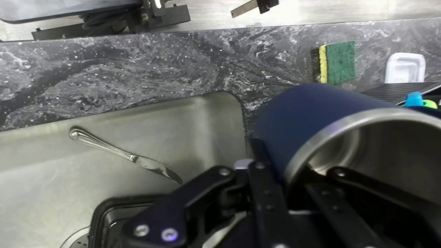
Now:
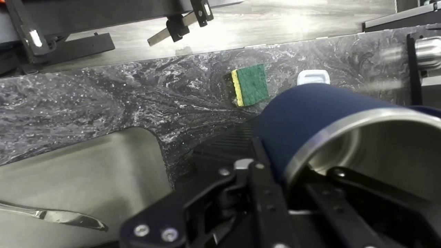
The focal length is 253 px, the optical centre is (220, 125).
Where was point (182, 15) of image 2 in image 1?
out of view
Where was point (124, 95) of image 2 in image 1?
[219, 60]
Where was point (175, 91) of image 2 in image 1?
[264, 61]
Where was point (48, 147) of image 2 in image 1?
[156, 99]
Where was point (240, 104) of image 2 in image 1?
[324, 81]
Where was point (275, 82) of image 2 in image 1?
[362, 63]
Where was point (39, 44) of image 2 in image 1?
[159, 6]
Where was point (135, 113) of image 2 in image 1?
[227, 78]
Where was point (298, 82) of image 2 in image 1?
[388, 66]
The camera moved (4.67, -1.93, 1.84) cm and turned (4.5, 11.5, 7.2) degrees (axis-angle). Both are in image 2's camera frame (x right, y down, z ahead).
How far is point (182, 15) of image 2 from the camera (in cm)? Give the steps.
Same point in image 1: out of view, so can't triangulate
Depth by eye ≈ 50.4 cm
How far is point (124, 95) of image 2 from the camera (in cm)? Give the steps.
Same point in image 1: (219, 60)
Lens distortion: small
With the camera's turn undone = (219, 60) rotated by (-4.5, -11.5, -7.2) degrees = (161, 83)
Disparity in x = 161 − 124 = 37 px
Pixels from centre = 161 − 220 = -59 px
Depth = (focal length × move right − pixels from centre × move ahead) ÷ disparity = (253 × 4.67 − (-59) × 1.84) ÷ 37 = (1181.51 − (-108.56)) ÷ 37 = 1290.07 ÷ 37 = 34.9 cm
